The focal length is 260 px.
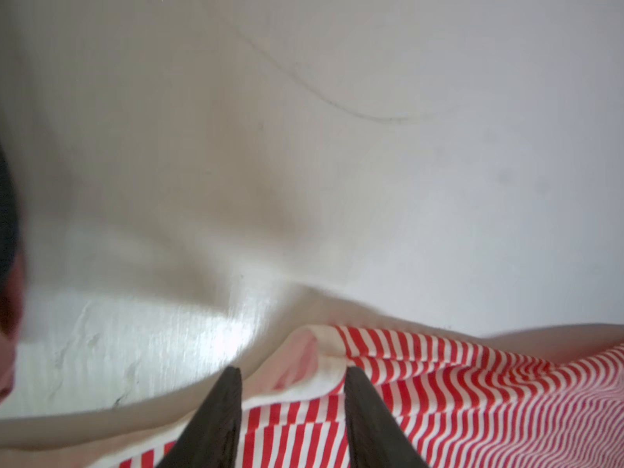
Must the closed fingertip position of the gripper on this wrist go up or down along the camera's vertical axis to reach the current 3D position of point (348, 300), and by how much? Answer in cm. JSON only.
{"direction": "up", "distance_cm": 2.1}

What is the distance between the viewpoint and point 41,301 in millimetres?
83

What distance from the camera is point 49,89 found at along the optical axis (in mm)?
68

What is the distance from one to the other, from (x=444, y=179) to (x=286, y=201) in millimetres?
71

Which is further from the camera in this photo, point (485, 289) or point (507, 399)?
point (507, 399)

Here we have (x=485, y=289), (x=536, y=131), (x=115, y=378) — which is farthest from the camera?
(x=485, y=289)

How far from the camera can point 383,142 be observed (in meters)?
0.105

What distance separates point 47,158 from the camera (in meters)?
0.072

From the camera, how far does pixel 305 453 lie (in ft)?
0.453

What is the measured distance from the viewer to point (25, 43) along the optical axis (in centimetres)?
6.4

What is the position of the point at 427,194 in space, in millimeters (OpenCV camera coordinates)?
(50, -17, 119)

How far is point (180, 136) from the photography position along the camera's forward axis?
0.082 m

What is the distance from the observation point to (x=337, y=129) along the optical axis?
0.098 meters

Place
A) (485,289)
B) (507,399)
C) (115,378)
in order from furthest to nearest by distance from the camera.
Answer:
(507,399), (485,289), (115,378)

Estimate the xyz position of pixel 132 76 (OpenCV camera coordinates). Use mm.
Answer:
(-53, -44, 74)

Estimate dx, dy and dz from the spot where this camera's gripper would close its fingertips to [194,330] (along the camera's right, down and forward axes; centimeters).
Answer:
(-4.2, -1.3, 0.9)

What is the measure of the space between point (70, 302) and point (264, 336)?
73 millimetres

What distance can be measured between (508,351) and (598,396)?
11.7 centimetres

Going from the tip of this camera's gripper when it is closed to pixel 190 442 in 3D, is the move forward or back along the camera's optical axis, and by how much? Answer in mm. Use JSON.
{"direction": "back", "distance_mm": 35}

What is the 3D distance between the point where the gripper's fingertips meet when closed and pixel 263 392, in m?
0.024

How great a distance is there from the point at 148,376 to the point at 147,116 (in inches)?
3.74

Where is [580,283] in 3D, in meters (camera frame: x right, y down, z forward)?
(0.165, 0.029, 0.174)

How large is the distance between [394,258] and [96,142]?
4.74 inches

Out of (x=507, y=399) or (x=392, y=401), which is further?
(x=507, y=399)

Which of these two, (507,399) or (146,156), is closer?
(146,156)

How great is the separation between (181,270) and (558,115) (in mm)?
177

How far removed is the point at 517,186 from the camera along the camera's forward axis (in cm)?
13.4
